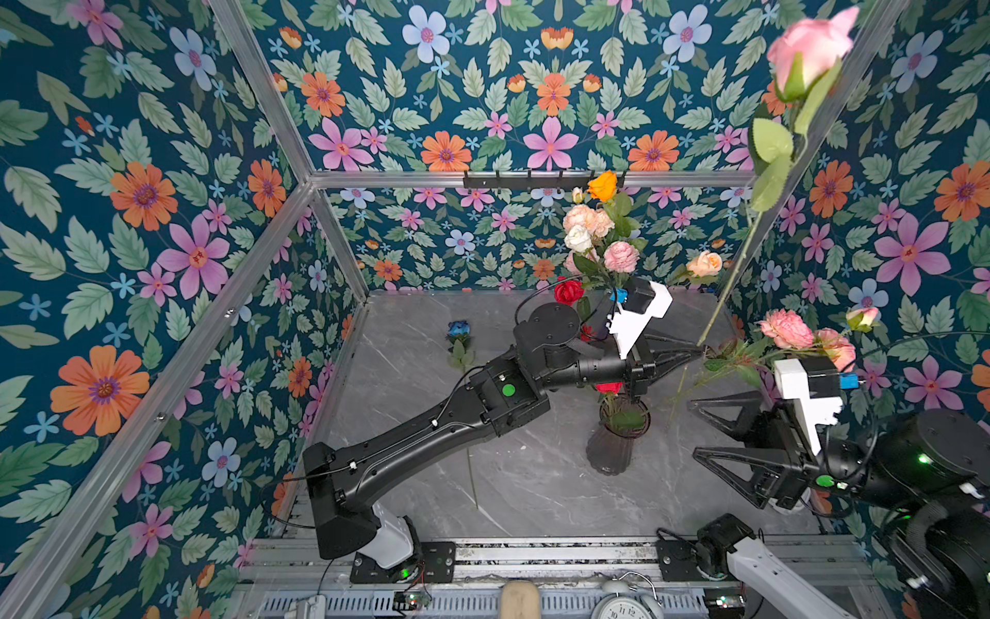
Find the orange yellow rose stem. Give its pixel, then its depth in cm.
(603, 185), 82.3 cm
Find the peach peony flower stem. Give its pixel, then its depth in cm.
(599, 222), 84.9 cm
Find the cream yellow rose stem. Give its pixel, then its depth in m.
(703, 270), 0.686 m
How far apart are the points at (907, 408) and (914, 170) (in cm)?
41.9
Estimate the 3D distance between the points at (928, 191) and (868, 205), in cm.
11.6
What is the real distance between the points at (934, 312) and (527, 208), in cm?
84.0
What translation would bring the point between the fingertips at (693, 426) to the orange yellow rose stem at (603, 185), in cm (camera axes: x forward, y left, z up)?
39.7, 1.8, 42.0
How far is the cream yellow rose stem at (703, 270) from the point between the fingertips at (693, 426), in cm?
36.3
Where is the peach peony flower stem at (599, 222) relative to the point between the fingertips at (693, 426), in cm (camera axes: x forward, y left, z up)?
42.2, 2.2, 34.9
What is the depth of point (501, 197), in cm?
100.7
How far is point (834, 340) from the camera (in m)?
0.532
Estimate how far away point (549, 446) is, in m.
0.906
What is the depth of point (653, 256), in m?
1.161
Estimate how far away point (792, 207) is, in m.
0.959
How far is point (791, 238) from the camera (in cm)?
95.9
